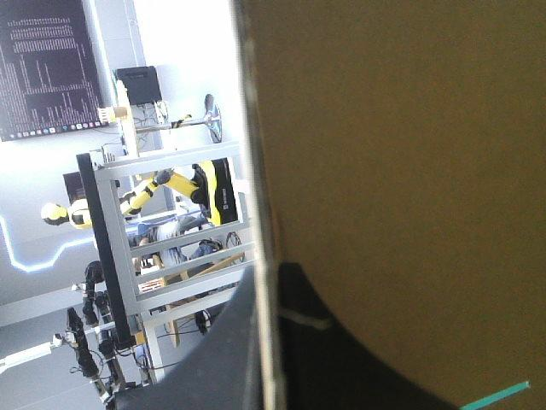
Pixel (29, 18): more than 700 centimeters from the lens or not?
No
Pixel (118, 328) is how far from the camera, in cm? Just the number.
170.7
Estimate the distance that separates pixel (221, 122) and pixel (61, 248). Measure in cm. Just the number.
309.4
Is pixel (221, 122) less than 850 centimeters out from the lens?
Yes
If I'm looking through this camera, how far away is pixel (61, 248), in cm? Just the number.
523.5
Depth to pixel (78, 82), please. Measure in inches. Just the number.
201.9
